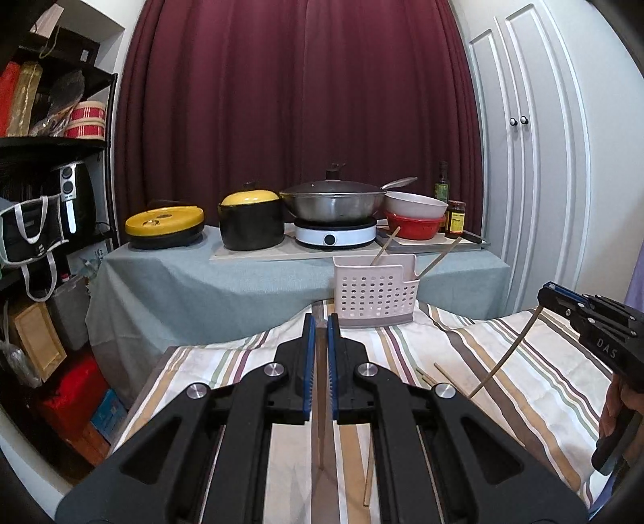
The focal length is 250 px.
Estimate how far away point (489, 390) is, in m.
0.31
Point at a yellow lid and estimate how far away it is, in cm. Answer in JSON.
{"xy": [164, 221], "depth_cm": 66.3}
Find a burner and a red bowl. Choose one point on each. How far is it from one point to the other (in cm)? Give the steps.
Burner: at (312, 235), depth ≈ 68.5 cm
Red bowl: at (412, 228), depth ≈ 73.0 cm
Difference across the image ≈ 31.0 cm
Depth difference = 73.0 − 68.5 = 4.5 cm
Total distance = √(difference across the image² + depth difference²) = √(31.0² + 4.5²) = 31.3 cm
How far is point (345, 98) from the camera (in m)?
0.92
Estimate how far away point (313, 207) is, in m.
0.65
